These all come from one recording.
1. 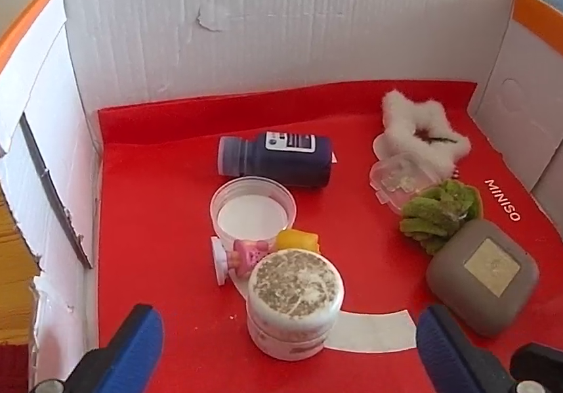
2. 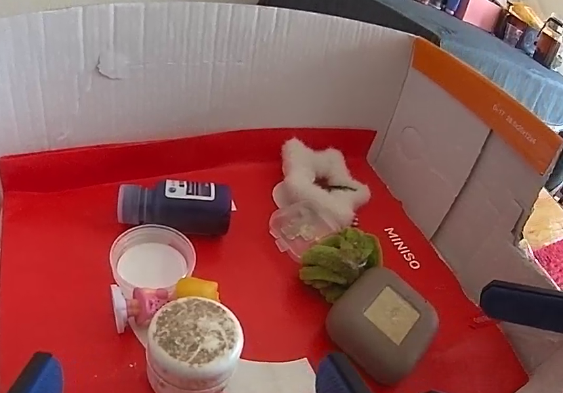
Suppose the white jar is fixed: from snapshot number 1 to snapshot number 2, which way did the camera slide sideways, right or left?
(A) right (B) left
A
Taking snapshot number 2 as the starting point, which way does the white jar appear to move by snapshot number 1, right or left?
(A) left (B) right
B
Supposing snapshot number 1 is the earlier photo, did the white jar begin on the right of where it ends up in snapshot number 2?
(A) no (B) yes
B
